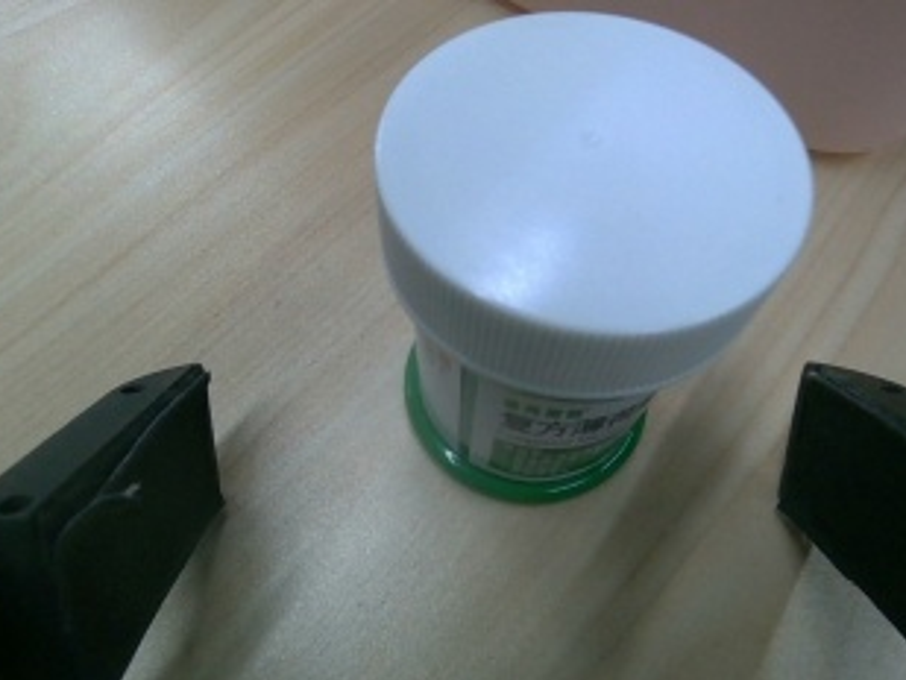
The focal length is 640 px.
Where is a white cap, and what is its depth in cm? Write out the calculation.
Pixel: (593, 177)
Edges: (382, 205), (810, 205)
Apparent span = 810 - 382 = 428 px
Physical span ~ 3.8 cm
Distance from the camera = focal length * physical span / apparent span = 640 * 3.8 / 428 = 5.7 cm
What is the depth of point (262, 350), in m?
0.11
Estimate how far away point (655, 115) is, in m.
0.06
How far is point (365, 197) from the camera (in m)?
0.13
